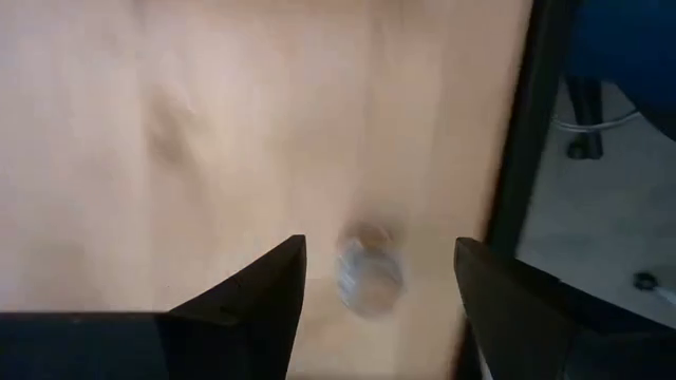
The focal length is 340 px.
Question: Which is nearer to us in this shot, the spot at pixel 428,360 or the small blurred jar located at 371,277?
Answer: the small blurred jar located at 371,277

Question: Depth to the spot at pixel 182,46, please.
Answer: 21.0 centimetres

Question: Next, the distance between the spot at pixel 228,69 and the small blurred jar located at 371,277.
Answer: 15.4 centimetres

